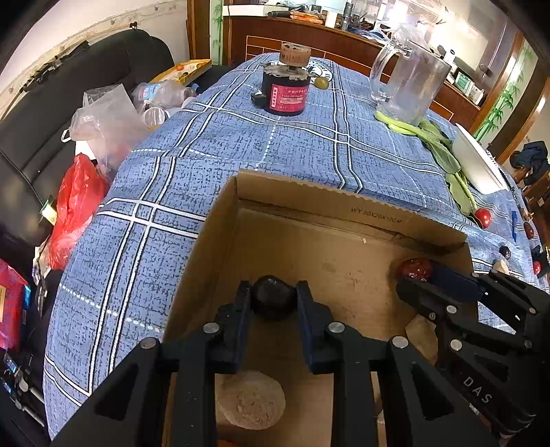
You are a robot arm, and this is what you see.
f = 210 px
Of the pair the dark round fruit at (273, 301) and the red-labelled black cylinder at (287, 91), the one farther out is the red-labelled black cylinder.
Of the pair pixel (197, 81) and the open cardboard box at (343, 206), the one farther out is pixel (197, 81).
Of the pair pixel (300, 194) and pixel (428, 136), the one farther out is pixel (428, 136).
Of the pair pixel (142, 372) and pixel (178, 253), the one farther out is pixel (178, 253).
